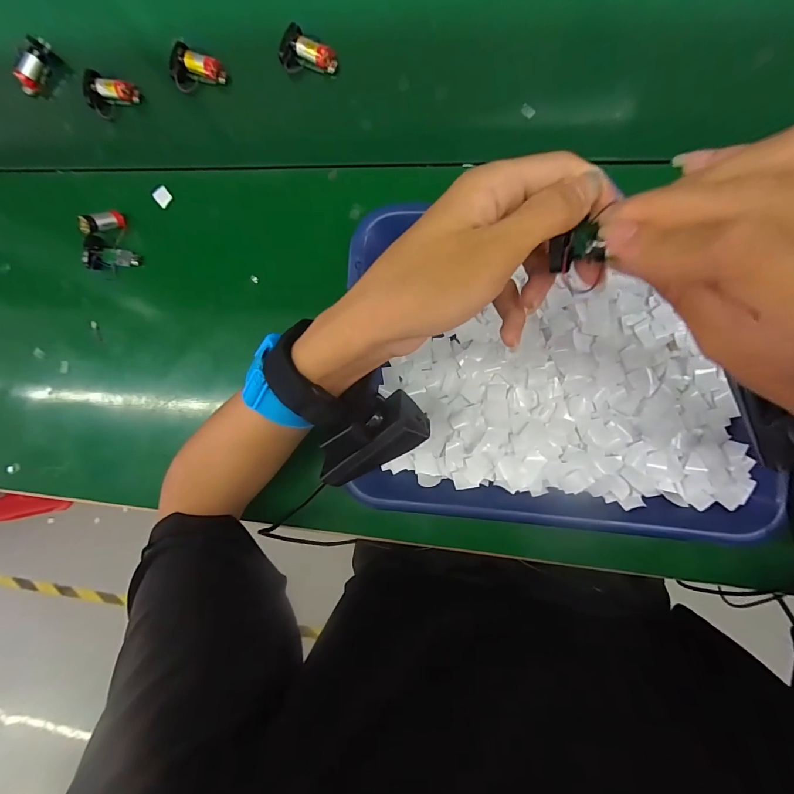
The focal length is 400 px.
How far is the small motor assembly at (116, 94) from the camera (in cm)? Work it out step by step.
Endpoints: (82, 81), (142, 101)
Real size ≈ 6.5 cm
Size in the image = √((142 - 82)² + (101 - 81)²) = 63 px
Depth = focal length × real size / size in the image = 400 × 6.5 / 63 = 41.3 cm
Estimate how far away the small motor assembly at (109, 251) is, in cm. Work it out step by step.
Endpoints: (81, 259), (143, 259)
Real size ≈ 6.2 cm
Size in the image = 143 - 81 = 62 px
Depth = focal length × real size / size in the image = 400 × 6.2 / 62 = 40.0 cm
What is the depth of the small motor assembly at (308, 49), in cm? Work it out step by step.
Endpoints: (278, 53), (336, 54)
Real size ≈ 5.4 cm
Size in the image = √((336 - 278)² + (54 - 53)²) = 58 px
Depth = focal length × real size / size in the image = 400 × 5.4 / 58 = 37.2 cm
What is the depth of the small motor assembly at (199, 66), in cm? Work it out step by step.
Endpoints: (168, 67), (224, 68)
Real size ≈ 5.5 cm
Size in the image = √((224 - 168)² + (68 - 67)²) = 56 px
Depth = focal length × real size / size in the image = 400 × 5.5 / 56 = 39.3 cm
